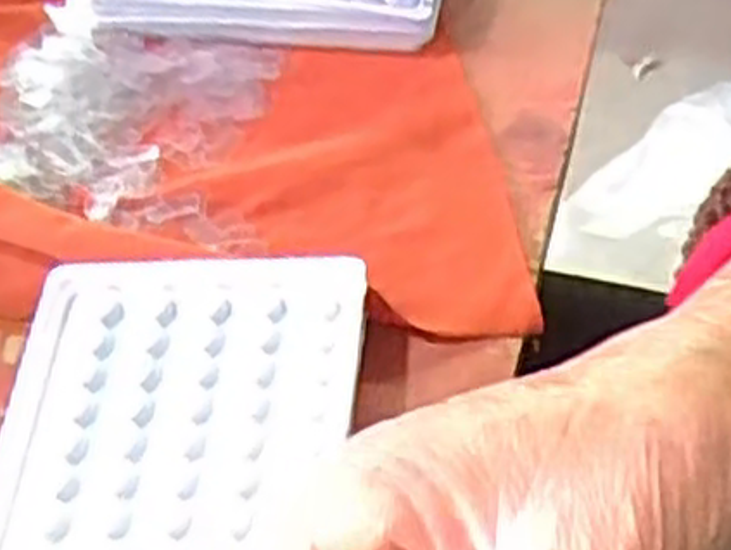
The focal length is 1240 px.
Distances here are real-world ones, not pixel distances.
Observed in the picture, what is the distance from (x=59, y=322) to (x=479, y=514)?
0.175 meters

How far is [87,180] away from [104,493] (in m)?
0.142

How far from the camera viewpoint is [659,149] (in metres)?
0.809

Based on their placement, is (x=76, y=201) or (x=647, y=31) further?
(x=647, y=31)

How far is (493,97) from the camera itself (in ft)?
1.427

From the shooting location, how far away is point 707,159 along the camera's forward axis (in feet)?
2.631

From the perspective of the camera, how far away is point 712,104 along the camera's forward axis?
818 millimetres

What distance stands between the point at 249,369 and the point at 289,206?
8.2cm

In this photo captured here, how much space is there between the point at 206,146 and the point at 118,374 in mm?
113

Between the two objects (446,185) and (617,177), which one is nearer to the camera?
(446,185)

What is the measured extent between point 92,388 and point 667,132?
1.830 feet

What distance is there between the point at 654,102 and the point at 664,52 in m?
0.049

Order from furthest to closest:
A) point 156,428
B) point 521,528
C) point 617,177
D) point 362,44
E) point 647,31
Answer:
1. point 647,31
2. point 617,177
3. point 362,44
4. point 156,428
5. point 521,528

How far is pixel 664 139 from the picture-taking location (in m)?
0.811

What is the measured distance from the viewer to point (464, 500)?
0.228m

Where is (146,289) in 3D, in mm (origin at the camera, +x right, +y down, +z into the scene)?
(-64, 4, 365)

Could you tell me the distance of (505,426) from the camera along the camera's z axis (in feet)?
0.756

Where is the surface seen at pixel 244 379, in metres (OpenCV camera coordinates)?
(-0.033, 0.029, 0.339)

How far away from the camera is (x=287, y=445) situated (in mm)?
323

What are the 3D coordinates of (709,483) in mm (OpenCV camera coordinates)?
(63, 38, 223)

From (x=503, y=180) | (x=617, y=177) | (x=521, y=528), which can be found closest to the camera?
(x=521, y=528)

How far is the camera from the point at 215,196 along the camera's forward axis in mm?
412

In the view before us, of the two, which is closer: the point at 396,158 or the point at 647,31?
the point at 396,158
